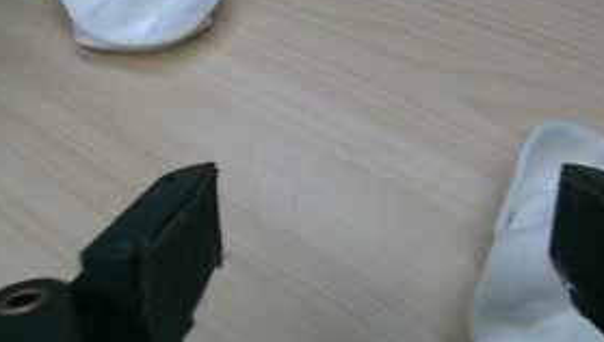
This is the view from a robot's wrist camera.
* **the spot at (514, 310) distance from lens (millimetres):** 136
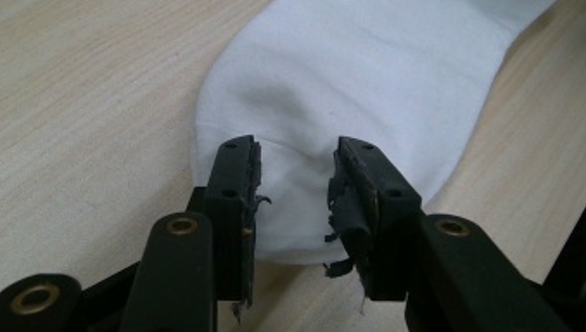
* **the spot at (251, 16) distance from lens (millimetres):** 141
